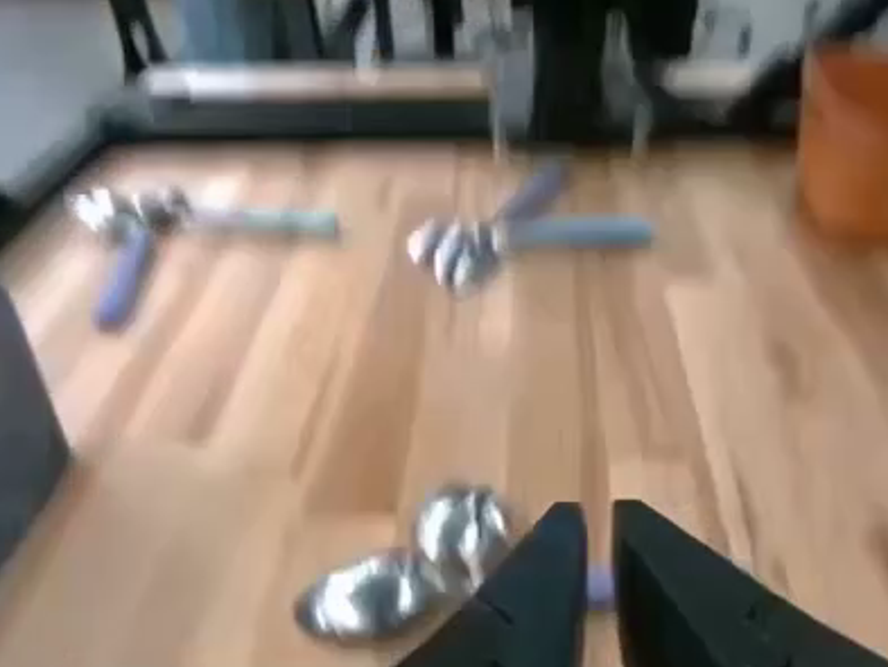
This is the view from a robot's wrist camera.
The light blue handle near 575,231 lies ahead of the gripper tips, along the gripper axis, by 14.7 inches.
